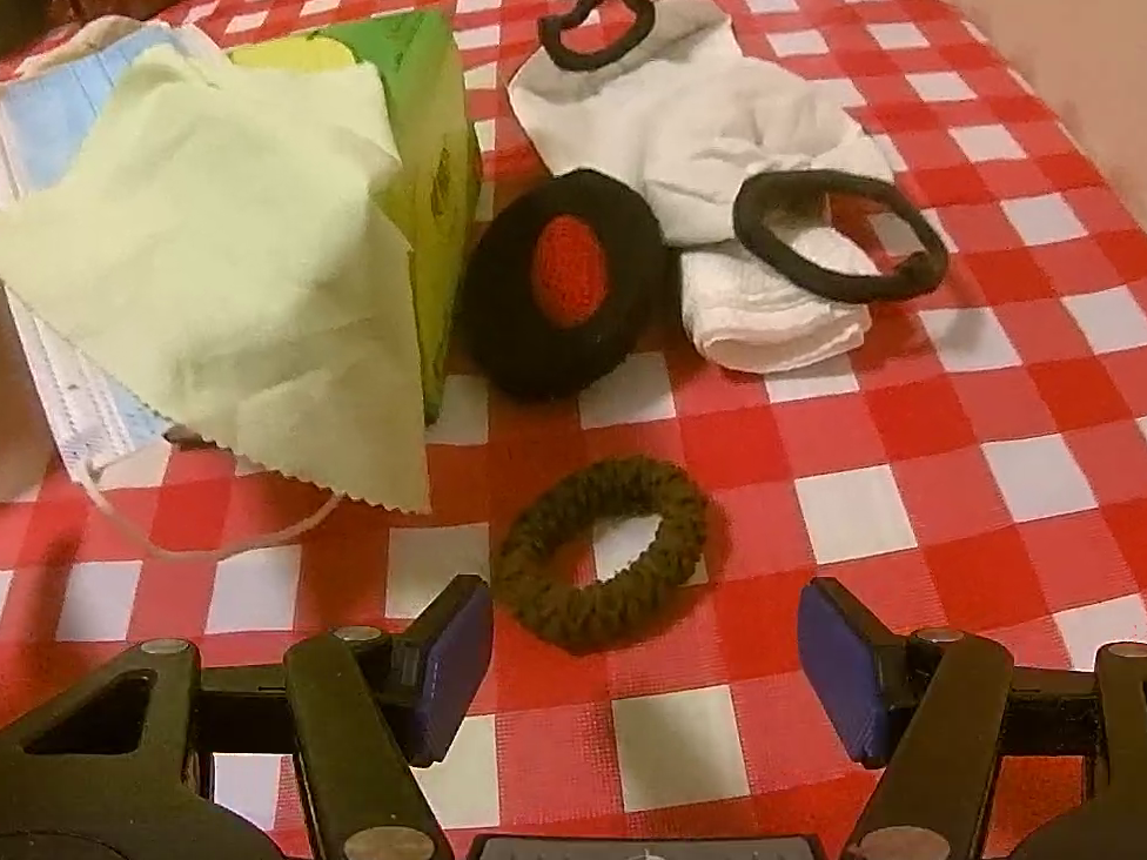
Of the two objects, the brown scrunchie and the green cloth at (213,248), the one with the shorter real length is the brown scrunchie.
Taking the brown scrunchie as reference, the green cloth at (213,248) appears on the left side in the photo.
Vertical direction in the photo, the green cloth at (213,248) to the brown scrunchie: down.
